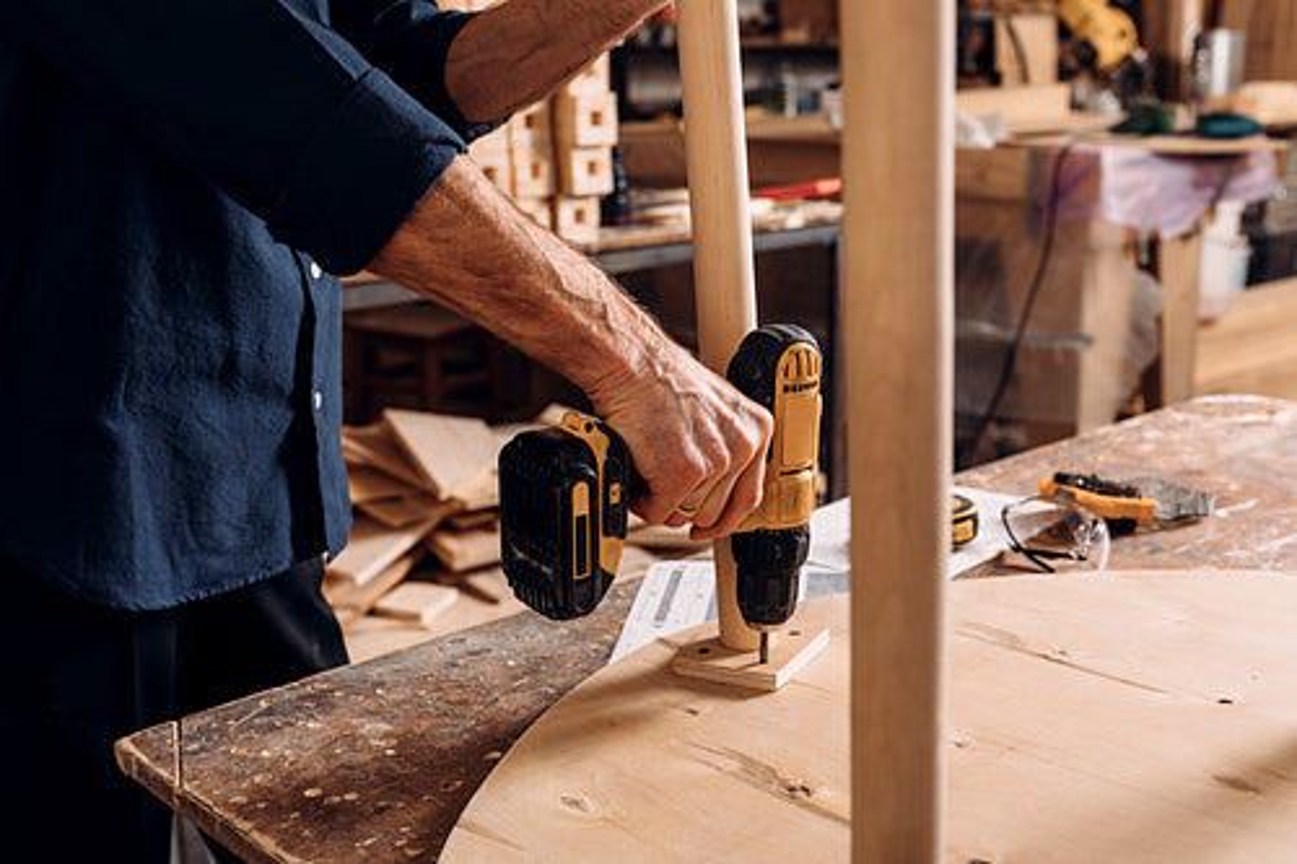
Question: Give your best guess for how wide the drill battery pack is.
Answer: roughly 0.07 m

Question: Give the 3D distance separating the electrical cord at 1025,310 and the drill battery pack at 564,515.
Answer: roughly 2.17 m

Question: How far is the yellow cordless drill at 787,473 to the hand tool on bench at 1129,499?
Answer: roughly 0.44 m

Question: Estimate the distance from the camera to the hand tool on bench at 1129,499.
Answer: roughly 1.53 m

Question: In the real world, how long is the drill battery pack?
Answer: roughly 0.13 m

